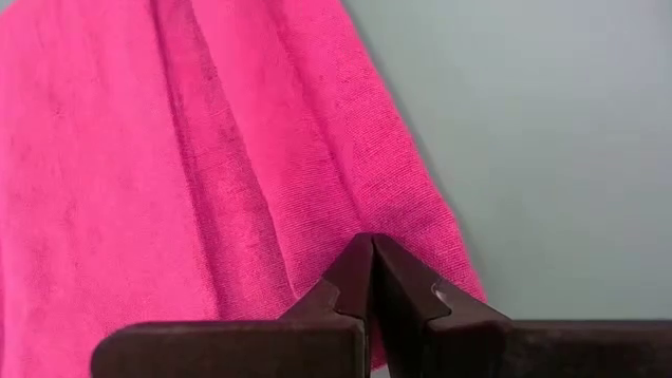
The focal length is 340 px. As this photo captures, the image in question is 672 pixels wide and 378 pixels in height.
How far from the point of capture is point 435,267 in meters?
0.10

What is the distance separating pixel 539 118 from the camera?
108 millimetres

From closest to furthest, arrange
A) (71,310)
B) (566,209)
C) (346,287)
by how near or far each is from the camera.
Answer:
(346,287) < (566,209) < (71,310)

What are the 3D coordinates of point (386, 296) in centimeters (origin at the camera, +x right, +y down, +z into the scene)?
(1.2, 2.6, 8.4)

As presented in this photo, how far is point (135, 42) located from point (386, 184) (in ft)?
0.43

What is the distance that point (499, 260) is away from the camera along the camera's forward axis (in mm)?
104

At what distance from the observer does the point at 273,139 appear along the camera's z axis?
12.6cm

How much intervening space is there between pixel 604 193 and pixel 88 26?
225 mm

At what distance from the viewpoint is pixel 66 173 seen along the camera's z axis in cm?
15.2

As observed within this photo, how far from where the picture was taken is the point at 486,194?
10.9cm

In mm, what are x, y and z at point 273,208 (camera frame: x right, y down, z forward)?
(-22, 7, 122)

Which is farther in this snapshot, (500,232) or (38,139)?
(38,139)

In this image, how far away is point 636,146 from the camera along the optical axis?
0.10 metres

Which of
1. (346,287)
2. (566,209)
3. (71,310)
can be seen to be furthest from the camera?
(71,310)

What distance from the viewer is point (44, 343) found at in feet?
0.46

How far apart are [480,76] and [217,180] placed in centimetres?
10.3

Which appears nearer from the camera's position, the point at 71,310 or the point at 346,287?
the point at 346,287

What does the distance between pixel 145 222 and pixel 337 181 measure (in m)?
0.08

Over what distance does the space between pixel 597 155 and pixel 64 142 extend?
21.0 centimetres

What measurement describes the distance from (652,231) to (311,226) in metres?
0.10

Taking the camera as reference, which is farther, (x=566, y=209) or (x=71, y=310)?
(x=71, y=310)

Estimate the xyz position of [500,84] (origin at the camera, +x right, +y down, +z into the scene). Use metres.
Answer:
(0.055, -0.035, 0.113)

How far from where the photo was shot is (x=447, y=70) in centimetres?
11.9
